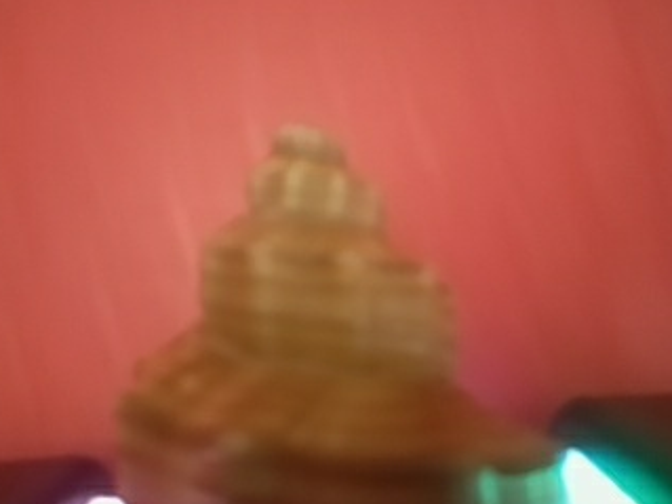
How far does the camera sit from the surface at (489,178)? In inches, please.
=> 3.0 in
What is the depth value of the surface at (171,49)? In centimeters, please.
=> 7.8 cm
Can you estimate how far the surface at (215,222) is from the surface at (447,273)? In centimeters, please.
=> 2.6 cm
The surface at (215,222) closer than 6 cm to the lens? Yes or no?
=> no
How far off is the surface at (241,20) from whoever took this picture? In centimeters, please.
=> 7.9 cm
